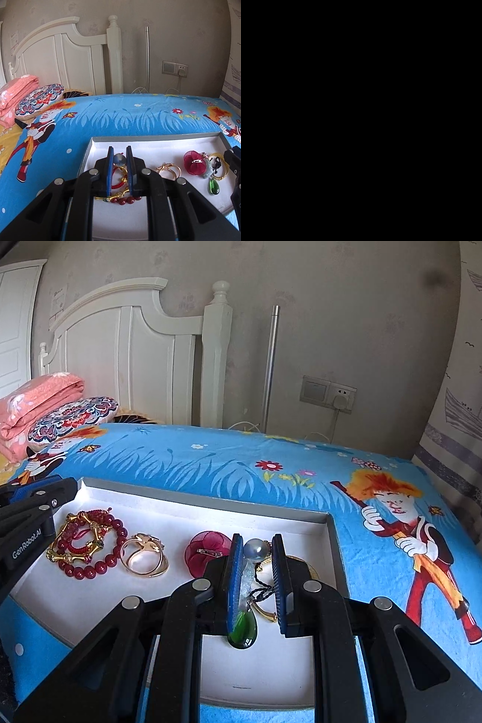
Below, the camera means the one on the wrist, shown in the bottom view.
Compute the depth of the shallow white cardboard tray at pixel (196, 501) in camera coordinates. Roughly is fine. 223 millimeters
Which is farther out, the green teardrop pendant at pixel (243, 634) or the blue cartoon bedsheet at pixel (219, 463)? the blue cartoon bedsheet
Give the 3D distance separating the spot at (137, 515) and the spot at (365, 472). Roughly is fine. 353 millimeters
